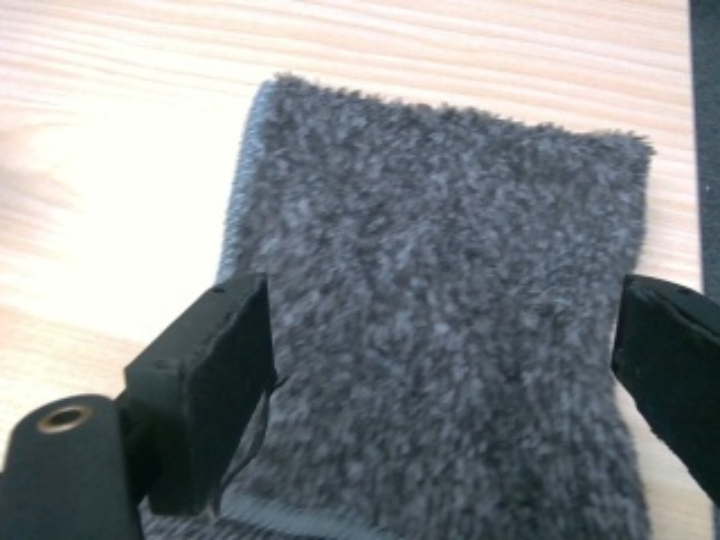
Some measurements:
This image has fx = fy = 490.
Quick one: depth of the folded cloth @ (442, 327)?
Approximately 133 mm.

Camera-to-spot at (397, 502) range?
113 mm.

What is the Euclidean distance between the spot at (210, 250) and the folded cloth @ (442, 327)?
Roughly 90 mm in a straight line.

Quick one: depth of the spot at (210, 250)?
178 mm or so.

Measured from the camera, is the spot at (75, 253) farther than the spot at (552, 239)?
yes

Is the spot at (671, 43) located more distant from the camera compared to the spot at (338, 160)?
yes

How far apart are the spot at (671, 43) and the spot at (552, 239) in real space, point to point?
Estimated: 145 mm.

